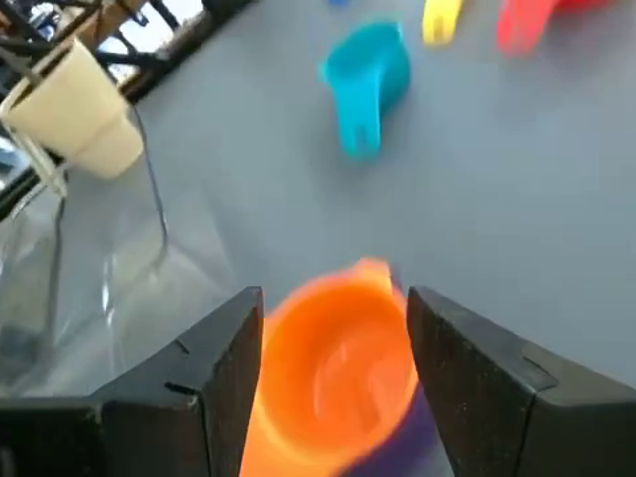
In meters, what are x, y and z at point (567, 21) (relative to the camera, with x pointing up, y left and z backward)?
(0.156, -0.179, -0.314)

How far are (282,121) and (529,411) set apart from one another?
0.404 meters

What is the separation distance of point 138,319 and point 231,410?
354 millimetres

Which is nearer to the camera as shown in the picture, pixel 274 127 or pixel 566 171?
pixel 566 171

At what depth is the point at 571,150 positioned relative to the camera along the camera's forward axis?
0.262 metres

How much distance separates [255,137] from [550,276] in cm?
31.2

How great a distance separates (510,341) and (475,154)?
9.55 inches

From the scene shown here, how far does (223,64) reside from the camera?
1.903ft

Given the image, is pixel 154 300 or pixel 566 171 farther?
pixel 154 300

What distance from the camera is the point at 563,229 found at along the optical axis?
0.788ft

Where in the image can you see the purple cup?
[407, 431]

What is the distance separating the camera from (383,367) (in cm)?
23.3

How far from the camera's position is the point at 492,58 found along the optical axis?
332 millimetres

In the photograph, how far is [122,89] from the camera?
0.715 metres

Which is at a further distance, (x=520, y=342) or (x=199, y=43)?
(x=199, y=43)

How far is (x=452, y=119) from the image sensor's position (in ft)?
1.057

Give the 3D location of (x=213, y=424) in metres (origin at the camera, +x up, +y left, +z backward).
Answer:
(-0.028, 0.016, -0.064)

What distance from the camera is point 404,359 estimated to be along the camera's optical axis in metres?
0.230
